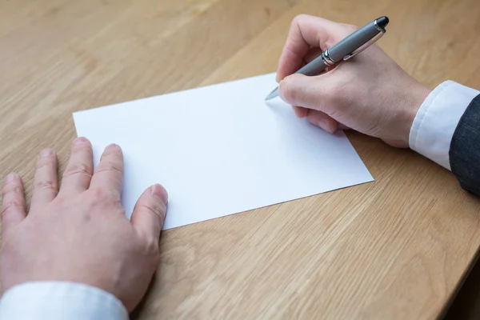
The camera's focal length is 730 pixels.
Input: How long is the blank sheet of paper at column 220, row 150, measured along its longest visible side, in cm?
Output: Approximately 25 centimetres.
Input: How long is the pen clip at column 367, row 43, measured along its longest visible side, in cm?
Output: Approximately 4 centimetres.
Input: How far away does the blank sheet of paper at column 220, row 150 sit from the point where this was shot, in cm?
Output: Approximately 63 centimetres.
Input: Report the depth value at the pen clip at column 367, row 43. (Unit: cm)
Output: Approximately 63 centimetres.
